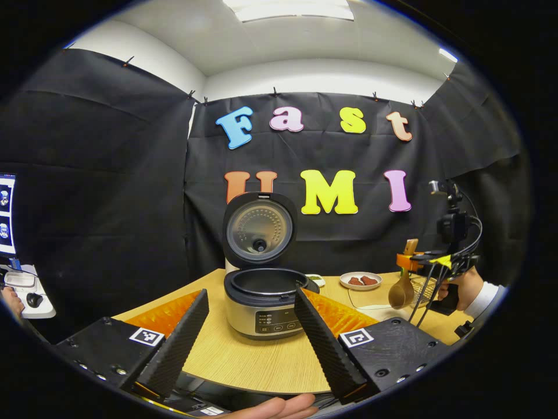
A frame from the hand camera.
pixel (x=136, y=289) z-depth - 26.6 inches
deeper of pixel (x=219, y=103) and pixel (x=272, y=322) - pixel (x=219, y=103)
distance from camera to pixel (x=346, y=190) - 42.3 inches
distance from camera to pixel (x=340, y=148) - 42.8 inches
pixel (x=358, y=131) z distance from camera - 42.3 inches
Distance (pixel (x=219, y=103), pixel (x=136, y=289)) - 58.9 inches
